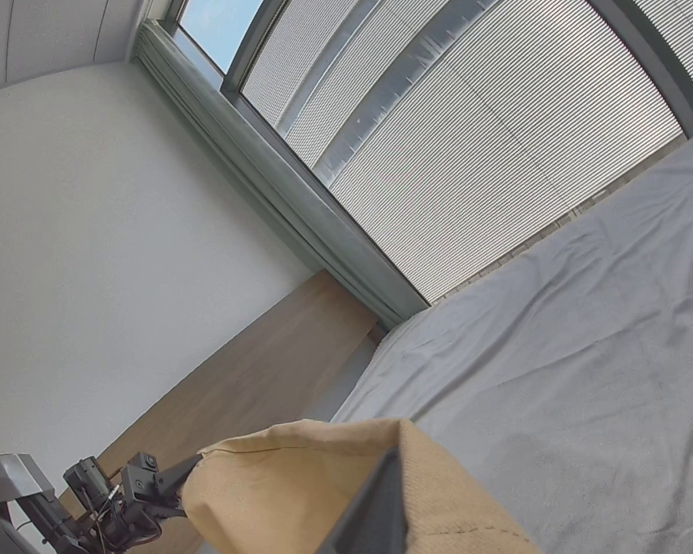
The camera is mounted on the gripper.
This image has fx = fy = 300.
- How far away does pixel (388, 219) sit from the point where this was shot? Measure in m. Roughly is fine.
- around 1.4m
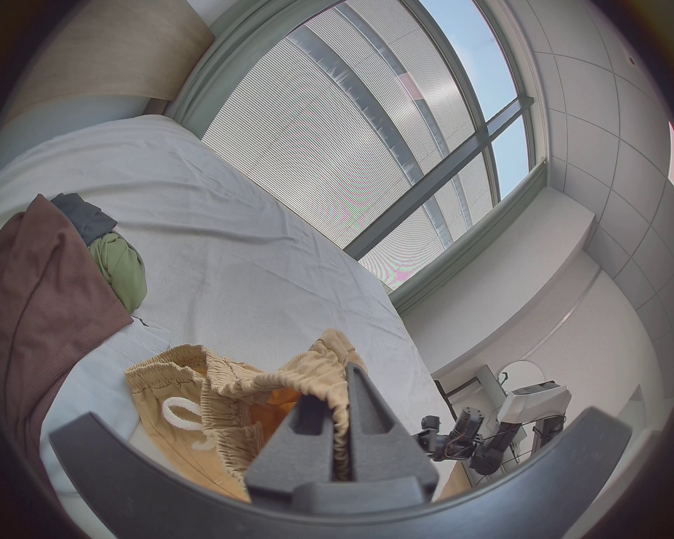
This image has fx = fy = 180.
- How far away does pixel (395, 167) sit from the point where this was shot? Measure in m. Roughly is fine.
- around 1.2m
